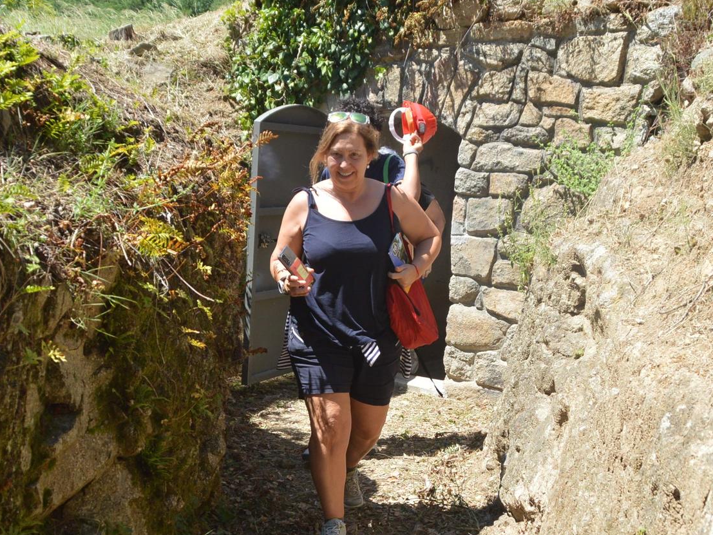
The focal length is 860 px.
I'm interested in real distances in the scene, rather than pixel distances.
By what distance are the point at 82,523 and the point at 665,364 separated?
2.00 m

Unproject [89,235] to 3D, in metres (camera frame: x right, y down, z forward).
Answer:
(-0.83, -0.10, 2.77)

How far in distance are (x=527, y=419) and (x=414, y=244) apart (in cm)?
105

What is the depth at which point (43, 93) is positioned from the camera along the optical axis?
327 cm

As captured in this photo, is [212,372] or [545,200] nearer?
[212,372]

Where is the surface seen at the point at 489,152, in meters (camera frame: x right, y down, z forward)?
(0.99, -0.85, 6.36)

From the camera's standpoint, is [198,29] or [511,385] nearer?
[511,385]

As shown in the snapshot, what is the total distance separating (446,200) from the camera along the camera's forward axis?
8.45 meters

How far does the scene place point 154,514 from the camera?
132 inches

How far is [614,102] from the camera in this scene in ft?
18.7

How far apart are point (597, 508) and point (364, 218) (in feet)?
5.19

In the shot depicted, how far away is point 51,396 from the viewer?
2699 mm

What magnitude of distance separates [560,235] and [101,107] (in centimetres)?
272

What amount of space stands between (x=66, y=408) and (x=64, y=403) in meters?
0.02

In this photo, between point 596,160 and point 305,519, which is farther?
point 596,160

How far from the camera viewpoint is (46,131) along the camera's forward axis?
3.18m

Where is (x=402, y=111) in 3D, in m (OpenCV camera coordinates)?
(0.26, -0.85, 4.71)

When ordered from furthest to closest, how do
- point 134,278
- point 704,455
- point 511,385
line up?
point 511,385 > point 134,278 > point 704,455

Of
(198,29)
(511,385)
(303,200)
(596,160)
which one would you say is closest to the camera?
(303,200)

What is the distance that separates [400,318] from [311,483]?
1352mm

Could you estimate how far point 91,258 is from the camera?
2741 mm

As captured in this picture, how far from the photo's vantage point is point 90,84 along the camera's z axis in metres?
3.63

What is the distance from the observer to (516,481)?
12.9 ft
